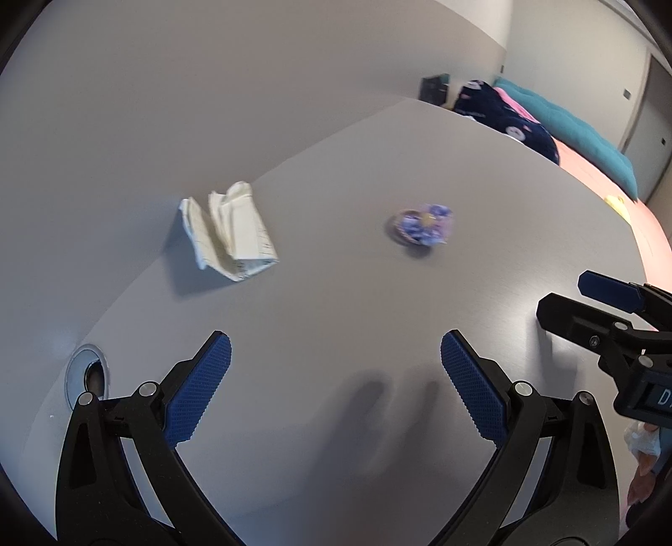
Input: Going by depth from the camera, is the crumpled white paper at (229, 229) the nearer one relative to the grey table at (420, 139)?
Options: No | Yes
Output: Yes
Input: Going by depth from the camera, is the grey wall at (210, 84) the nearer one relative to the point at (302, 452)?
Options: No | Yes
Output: No
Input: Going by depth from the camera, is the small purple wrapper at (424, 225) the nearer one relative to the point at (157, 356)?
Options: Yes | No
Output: No
